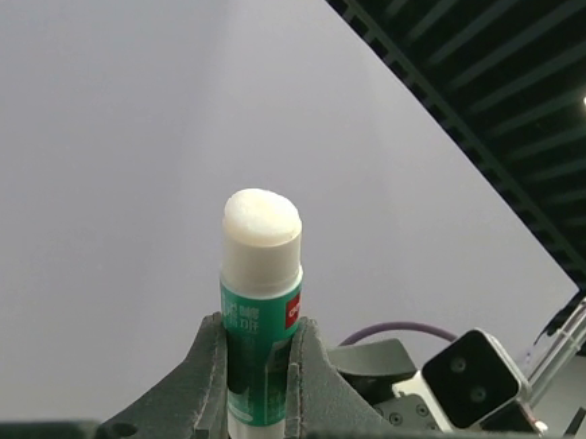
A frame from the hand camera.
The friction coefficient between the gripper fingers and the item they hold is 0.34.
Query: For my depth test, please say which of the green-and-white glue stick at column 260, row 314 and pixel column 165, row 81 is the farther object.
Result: Pixel column 165, row 81 lies farther out.
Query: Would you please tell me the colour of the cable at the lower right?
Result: Purple
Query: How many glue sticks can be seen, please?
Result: One
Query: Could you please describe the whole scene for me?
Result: A glue stick with a green label and a white top stands upright between two dark gripper fingers, in front of a plain pale grey surface. To the lower right is some black, white and grey equipment with a purple cable. A dark ribbed structure crosses the upper right corner.
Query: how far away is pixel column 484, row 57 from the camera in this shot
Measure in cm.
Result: It's 237.3 cm away.
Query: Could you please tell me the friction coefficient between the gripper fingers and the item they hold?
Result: 0.34
